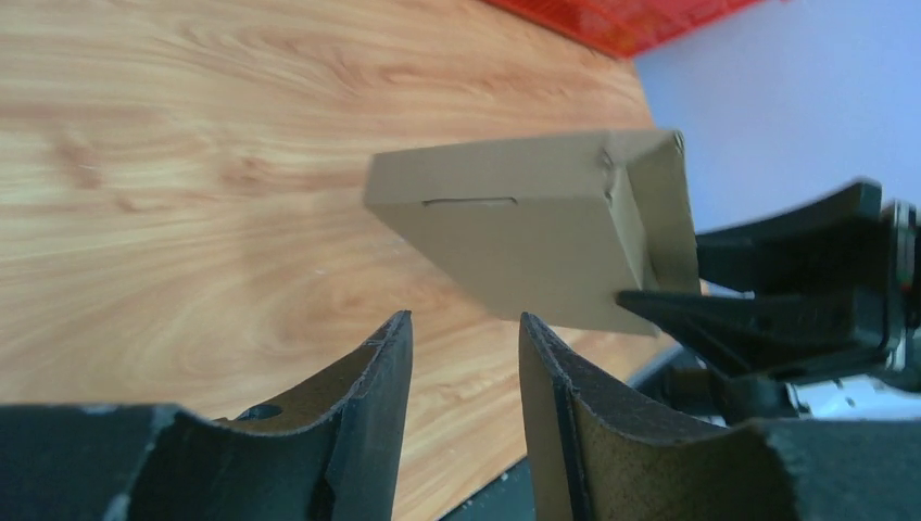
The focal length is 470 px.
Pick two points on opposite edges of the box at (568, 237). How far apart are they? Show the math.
True span: about 15.8 cm
Opposite edges: (420, 252), (691, 226)
Span in the image = sqrt((691 - 420)^2 + (252 - 226)^2) = 272 px
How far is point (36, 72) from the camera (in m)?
0.24
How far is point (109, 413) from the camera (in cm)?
3.3
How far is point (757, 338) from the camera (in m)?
0.22
